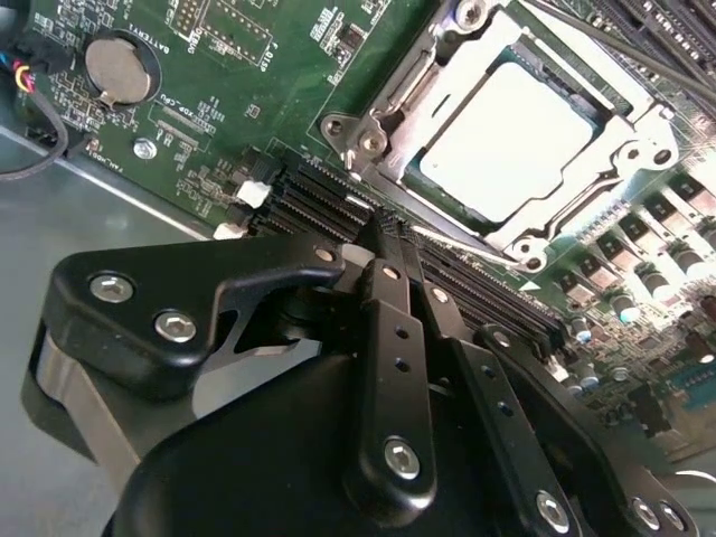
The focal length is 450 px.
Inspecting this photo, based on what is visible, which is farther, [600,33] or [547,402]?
[600,33]

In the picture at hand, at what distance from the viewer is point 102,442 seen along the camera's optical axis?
0.216ft

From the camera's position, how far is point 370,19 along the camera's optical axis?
12.8cm

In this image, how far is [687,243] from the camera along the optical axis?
0.542 feet

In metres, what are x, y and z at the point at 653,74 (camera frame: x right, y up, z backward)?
(0.089, 0.057, -0.130)

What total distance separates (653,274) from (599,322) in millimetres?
31

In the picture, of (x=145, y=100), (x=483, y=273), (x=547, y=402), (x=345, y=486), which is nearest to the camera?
(x=345, y=486)

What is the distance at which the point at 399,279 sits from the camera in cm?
11.9

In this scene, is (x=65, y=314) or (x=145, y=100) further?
(x=145, y=100)

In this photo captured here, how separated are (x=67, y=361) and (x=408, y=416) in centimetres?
5.5

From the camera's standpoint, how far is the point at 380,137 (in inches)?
5.62

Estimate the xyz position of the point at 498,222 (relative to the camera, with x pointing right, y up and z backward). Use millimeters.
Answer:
(51, 16, -158)

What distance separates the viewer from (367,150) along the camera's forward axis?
0.146m

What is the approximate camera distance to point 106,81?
5.49 inches

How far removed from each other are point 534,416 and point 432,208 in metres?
0.084

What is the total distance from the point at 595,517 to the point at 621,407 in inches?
6.85

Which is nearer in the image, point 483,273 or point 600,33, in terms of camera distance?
point 600,33

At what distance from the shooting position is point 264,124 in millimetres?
150

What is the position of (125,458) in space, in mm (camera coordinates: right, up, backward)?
(-32, -27, -62)

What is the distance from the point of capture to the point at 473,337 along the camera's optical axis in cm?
11.6

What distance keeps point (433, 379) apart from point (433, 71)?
0.089 metres

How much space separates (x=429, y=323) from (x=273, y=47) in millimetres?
95

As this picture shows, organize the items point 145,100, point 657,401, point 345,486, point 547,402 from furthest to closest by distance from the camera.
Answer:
point 657,401 > point 145,100 > point 547,402 > point 345,486
